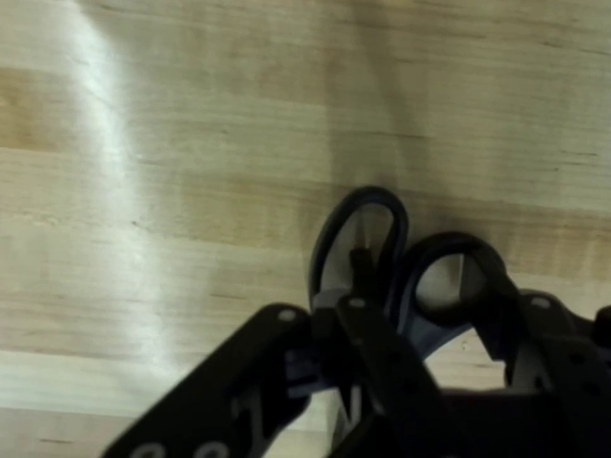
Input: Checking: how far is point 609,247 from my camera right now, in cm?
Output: The estimated depth of point 609,247 from the camera is 16.6 cm.
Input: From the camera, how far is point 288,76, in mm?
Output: From where the picture was taken, point 288,76 is about 153 mm away.
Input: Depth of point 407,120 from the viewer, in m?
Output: Point 407,120 is at a depth of 0.155 m.
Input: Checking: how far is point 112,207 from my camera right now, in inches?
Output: The range from the camera to point 112,207 is 6.6 in.
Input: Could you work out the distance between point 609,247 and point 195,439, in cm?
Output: A string stretched from point 609,247 to point 195,439 would measure 15.8 cm.
